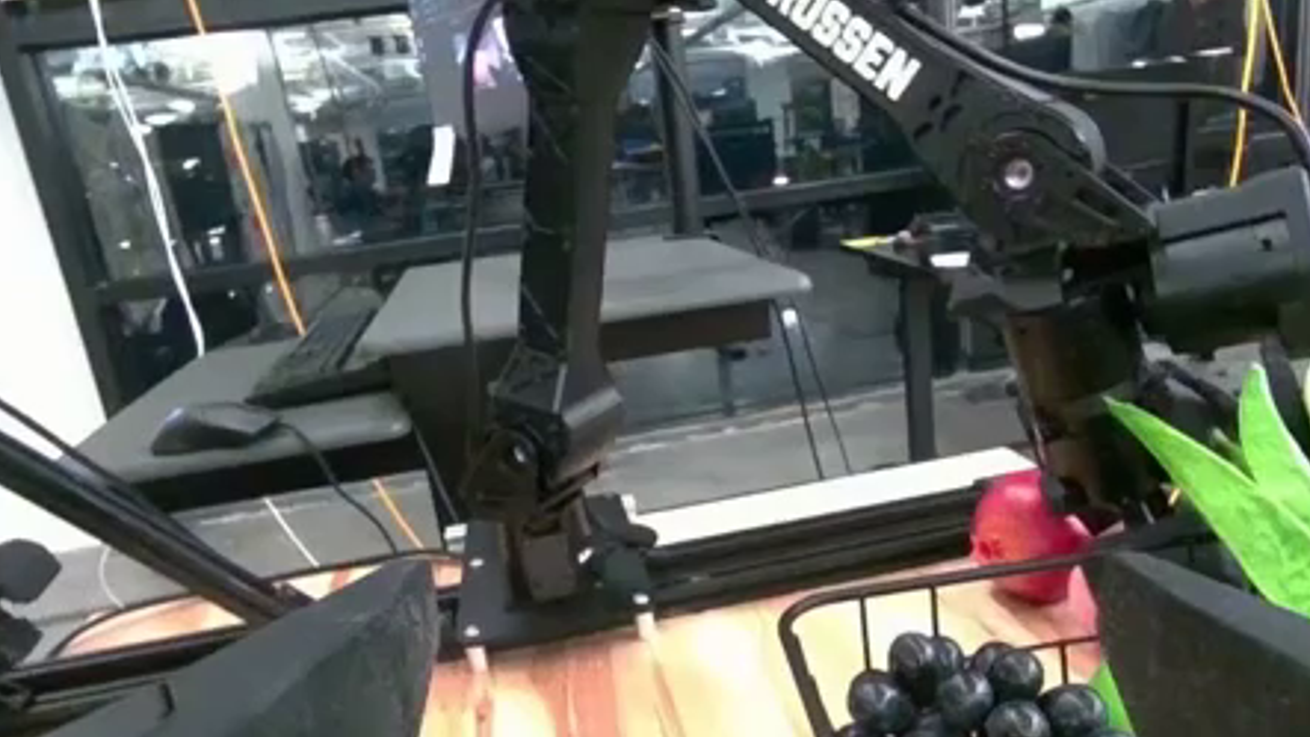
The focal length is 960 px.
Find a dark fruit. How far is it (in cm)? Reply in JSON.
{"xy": [882, 708], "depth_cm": 36.7}
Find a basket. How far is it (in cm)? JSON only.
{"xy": [1169, 534], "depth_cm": 45.0}
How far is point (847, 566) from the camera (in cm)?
63.7
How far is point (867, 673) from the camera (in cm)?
38.8
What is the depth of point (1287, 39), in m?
3.684
